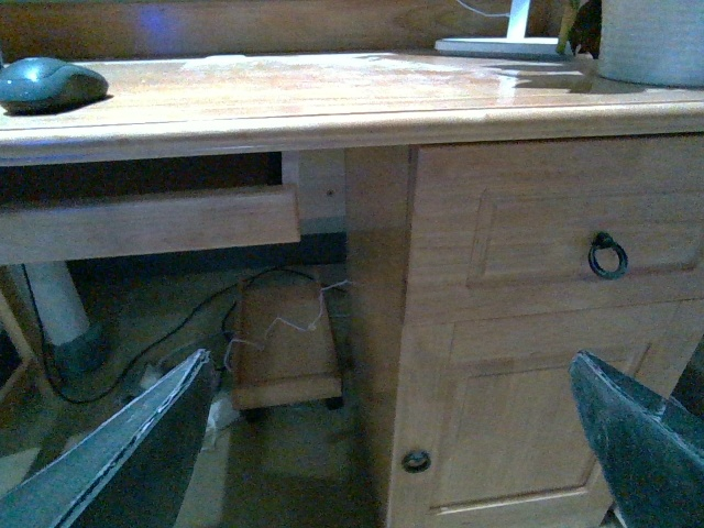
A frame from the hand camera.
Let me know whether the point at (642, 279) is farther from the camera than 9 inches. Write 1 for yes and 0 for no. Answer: 1
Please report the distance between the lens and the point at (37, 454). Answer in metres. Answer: 0.921 metres from the camera.
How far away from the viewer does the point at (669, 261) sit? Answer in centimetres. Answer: The depth is 46.2 centimetres.
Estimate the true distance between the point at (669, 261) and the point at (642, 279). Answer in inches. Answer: Estimated: 1.2 inches.
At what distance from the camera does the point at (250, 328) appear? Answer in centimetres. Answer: Approximately 110.9 centimetres.
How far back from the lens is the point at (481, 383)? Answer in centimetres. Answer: It's 53.2 centimetres away.
